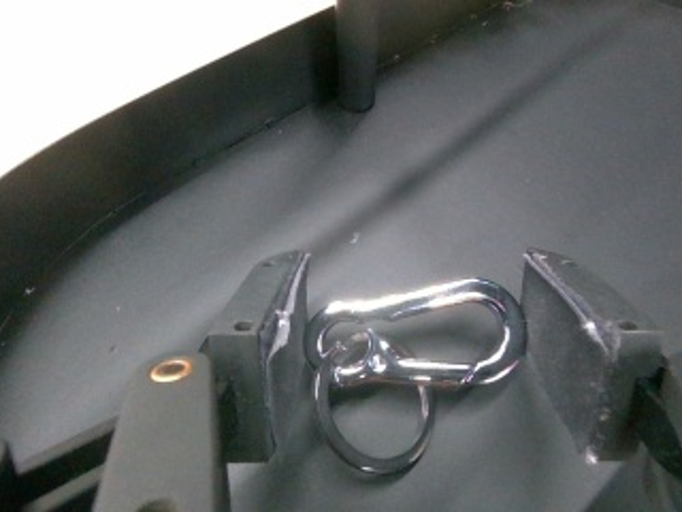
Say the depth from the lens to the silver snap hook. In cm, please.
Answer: roughly 9.9 centimeters
